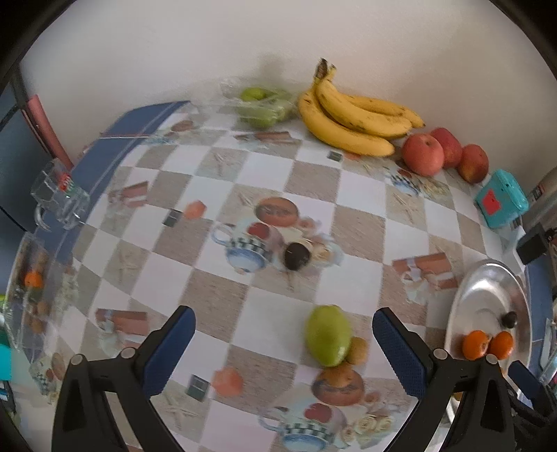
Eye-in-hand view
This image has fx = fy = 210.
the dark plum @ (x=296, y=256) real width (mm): 27
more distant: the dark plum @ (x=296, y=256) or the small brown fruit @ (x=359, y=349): dark plum
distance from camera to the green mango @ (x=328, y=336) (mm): 155
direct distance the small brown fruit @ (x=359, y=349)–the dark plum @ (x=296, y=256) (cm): 10.5
